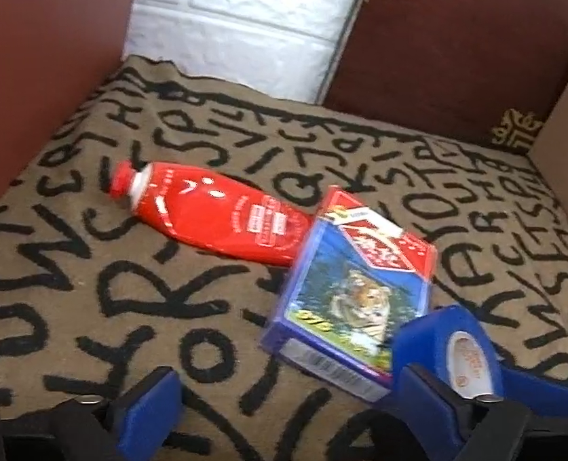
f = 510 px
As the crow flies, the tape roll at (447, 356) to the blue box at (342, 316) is 4.3 centimetres.
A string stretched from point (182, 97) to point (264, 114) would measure 5.7 centimetres.
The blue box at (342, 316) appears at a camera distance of 18.9 centimetres.
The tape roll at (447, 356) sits 16.8 centimetres from the camera.
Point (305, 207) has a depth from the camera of 26.6 centimetres.
